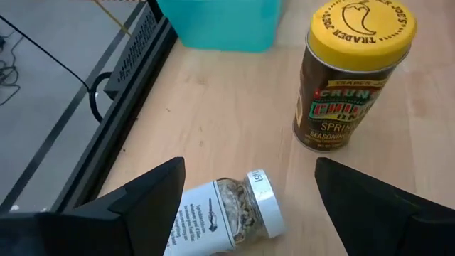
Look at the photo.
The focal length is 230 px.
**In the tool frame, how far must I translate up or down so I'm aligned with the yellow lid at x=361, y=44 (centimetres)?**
up by 5.7 centimetres

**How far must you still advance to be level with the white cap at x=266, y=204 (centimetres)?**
1.8 centimetres

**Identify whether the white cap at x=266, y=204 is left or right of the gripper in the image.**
right

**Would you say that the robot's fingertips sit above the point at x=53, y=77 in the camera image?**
no

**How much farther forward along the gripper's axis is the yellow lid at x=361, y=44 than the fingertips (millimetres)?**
15 millimetres

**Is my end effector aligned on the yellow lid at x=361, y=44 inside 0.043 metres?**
no

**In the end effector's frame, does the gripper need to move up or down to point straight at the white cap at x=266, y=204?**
down

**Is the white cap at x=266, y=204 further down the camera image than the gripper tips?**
yes

